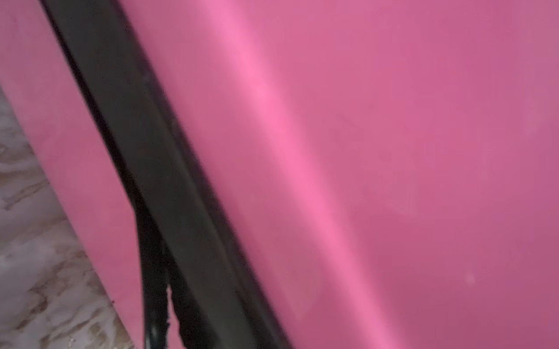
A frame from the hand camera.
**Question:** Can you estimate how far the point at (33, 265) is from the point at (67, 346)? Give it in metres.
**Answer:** 0.040 m

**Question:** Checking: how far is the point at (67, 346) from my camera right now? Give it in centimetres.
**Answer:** 12.4 cm

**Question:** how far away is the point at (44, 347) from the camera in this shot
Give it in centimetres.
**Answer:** 11.7 cm

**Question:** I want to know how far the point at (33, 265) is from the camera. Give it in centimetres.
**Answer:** 12.6 cm

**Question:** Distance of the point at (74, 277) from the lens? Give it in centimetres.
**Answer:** 13.7 cm

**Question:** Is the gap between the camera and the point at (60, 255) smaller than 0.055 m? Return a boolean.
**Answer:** false

